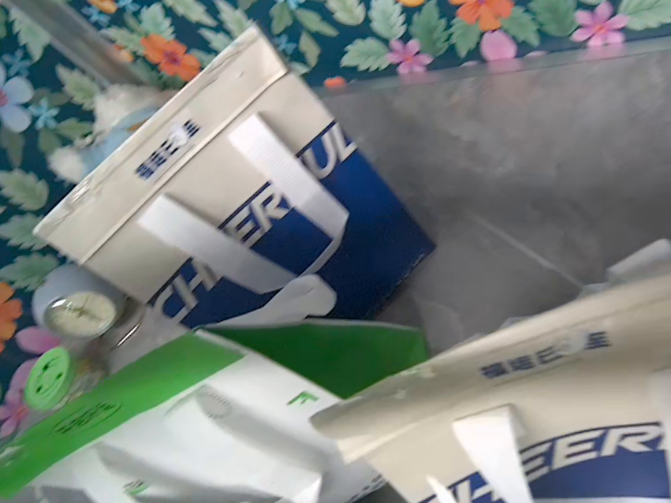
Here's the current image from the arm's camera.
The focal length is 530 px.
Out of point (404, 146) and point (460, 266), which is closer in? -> Point (460, 266) is in front.
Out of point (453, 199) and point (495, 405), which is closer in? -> Point (495, 405) is in front.
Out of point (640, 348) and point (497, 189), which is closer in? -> Point (640, 348) is in front.
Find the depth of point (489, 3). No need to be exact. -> Approximately 55 centimeters.
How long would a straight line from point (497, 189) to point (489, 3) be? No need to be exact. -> My estimate is 19 centimeters.
